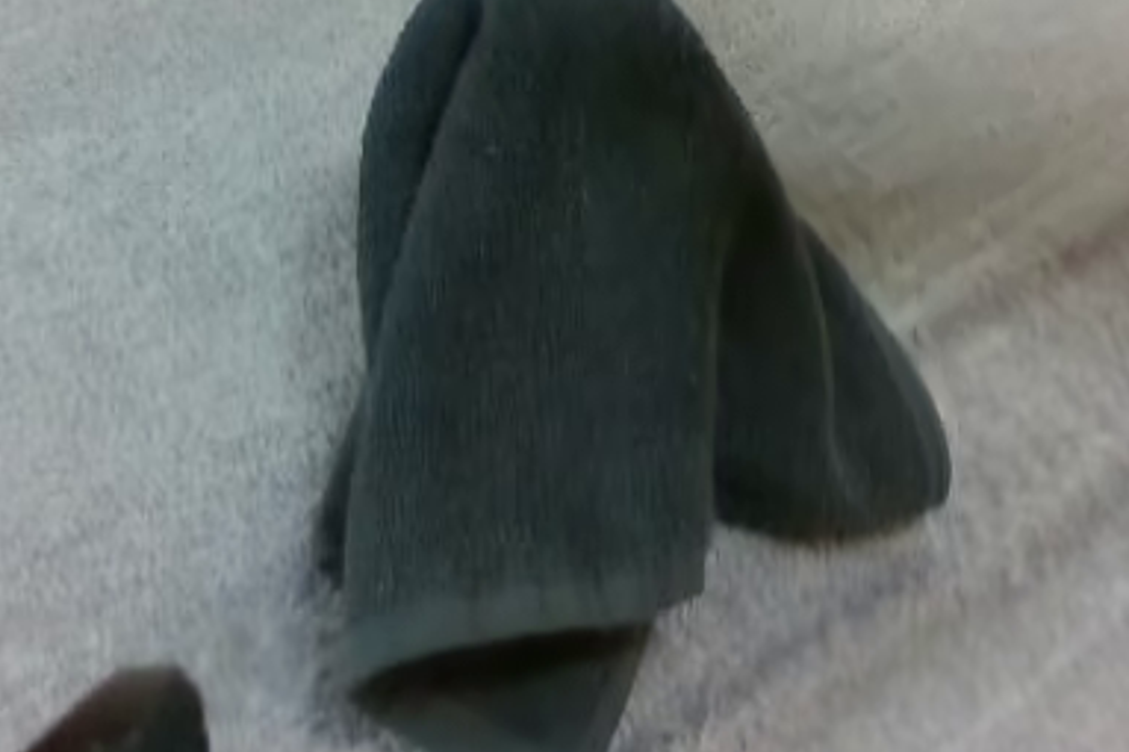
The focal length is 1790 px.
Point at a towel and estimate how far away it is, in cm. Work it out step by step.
Pixel: (623, 352)
Edge pixels: (323, 559), (770, 170)
Apparent span = sqrt((770 - 323)^2 + (559 - 170)^2) = 593 px
True span ≈ 14.5 cm
Distance from the camera = focal length * true span / apparent span = 1790 * 14.5 / 593 = 43.8 cm
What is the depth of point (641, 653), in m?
0.434
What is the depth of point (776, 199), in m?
0.427
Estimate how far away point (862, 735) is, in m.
0.430
